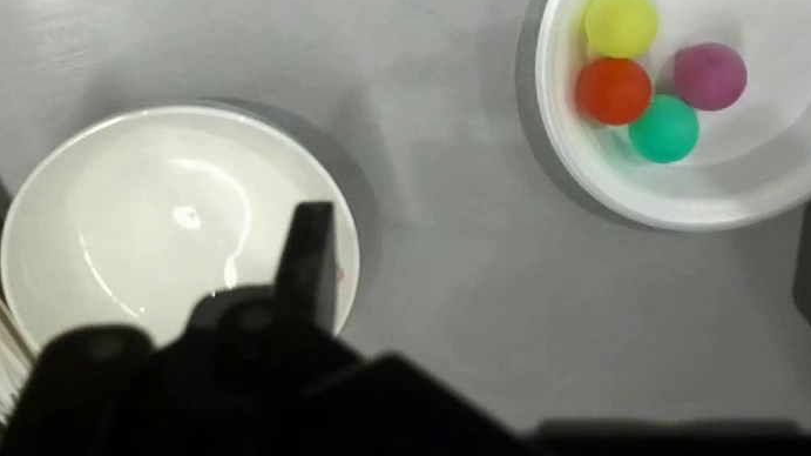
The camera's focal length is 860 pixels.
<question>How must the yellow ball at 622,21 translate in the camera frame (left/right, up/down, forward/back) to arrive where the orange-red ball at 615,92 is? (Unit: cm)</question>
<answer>Left 0.3 cm, down 3.8 cm, forward 0.2 cm</answer>
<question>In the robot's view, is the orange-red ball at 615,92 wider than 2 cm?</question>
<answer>Yes</answer>
